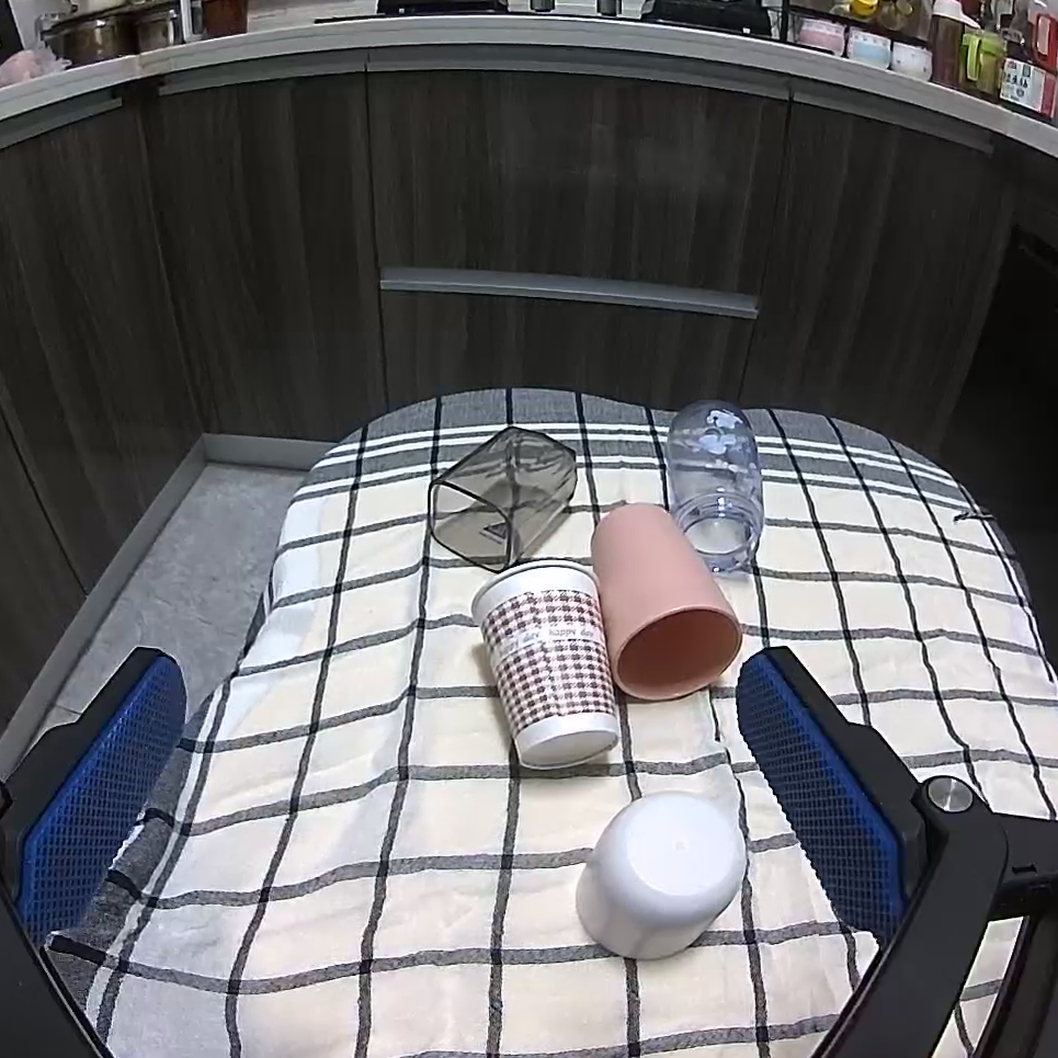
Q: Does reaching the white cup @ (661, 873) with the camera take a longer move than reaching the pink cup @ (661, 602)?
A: no
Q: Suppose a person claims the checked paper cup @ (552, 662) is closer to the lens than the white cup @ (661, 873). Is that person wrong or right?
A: wrong
